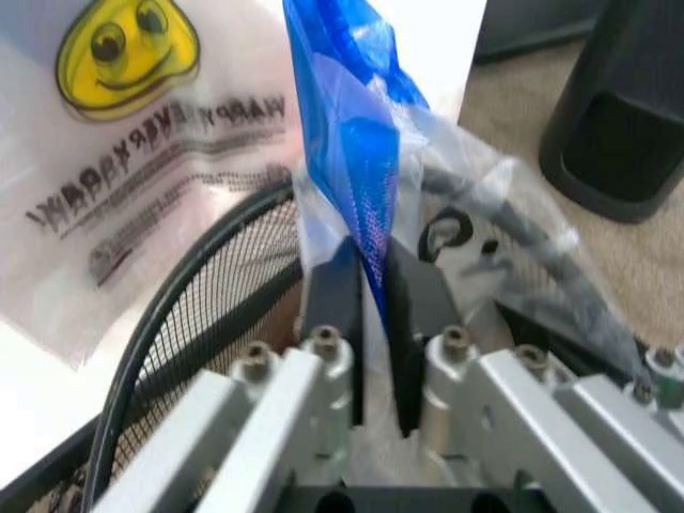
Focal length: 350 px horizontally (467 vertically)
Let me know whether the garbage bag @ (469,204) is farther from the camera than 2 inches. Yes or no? Yes.
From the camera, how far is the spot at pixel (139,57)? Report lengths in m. 0.254 meters.
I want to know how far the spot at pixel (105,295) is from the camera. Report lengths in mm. 328 millimeters.
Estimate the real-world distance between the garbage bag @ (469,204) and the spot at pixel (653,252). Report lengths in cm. 67.3 centimeters.
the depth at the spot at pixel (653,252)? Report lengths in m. 0.605 meters.
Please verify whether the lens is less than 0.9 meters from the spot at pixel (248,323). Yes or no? Yes.
